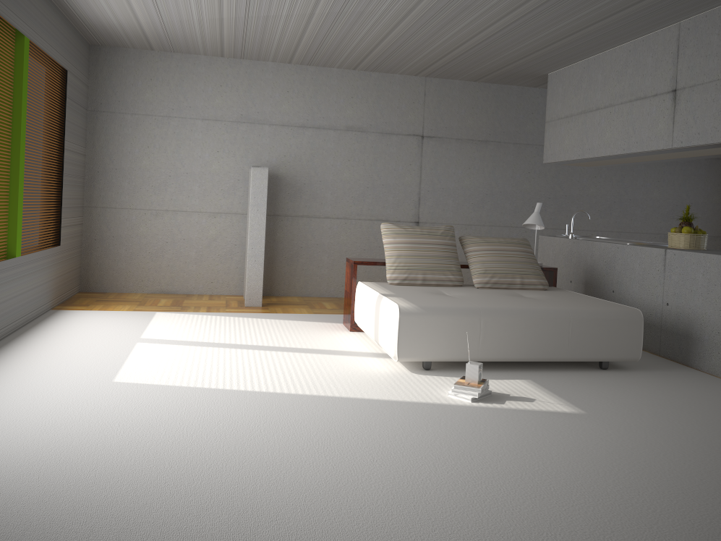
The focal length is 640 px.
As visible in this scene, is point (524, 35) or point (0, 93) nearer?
point (0, 93)

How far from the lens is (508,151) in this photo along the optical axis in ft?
30.2

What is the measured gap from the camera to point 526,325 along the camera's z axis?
5.16 metres

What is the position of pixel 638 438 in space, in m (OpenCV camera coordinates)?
(1.61, 0.97, 3.78)

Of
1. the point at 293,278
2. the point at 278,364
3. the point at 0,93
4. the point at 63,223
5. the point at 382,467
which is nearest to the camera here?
the point at 382,467

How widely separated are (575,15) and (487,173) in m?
3.52

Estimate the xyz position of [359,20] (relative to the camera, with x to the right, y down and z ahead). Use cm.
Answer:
(-1, -252, 629)

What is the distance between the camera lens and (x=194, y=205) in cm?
838

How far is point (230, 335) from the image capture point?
6.02 meters

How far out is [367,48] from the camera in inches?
291

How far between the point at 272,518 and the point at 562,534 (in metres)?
1.15

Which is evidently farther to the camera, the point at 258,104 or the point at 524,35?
the point at 258,104

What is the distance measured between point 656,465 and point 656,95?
4110 millimetres

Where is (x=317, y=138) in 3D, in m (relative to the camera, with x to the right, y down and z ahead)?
(-0.58, -1.80, 8.61)

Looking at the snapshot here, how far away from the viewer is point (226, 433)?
139 inches

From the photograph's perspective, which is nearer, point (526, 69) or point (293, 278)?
point (526, 69)

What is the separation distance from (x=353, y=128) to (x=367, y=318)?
3.72 metres

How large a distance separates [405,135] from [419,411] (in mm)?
5540

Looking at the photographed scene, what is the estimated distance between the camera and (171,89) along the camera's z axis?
8.16 metres

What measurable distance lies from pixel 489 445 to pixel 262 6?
4.56 metres

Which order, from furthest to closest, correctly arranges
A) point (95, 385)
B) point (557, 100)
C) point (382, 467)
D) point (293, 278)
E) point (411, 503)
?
point (293, 278) → point (557, 100) → point (95, 385) → point (382, 467) → point (411, 503)

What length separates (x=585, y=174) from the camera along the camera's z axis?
373 inches

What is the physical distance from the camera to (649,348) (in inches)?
246
